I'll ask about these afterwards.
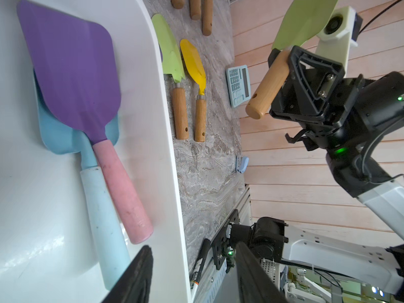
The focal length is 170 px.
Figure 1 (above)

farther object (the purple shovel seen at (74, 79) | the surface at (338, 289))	The surface at (338, 289)
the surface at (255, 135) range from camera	71.6 centimetres
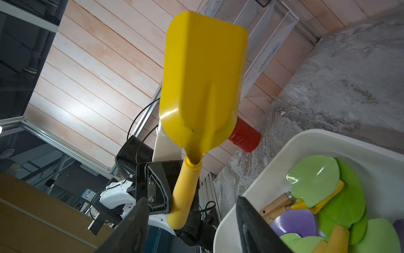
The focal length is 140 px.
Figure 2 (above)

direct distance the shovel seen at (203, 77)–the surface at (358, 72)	45.4 centimetres
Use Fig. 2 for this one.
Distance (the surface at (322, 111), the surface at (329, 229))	25.4 centimetres
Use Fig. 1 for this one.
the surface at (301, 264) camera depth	41.4 centimetres
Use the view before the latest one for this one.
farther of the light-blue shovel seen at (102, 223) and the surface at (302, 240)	The surface at (302, 240)
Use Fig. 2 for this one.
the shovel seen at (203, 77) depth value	9.4 centimetres
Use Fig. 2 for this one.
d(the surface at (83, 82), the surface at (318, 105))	88.9 centimetres
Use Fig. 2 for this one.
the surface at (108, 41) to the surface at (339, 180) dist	83.8 centimetres
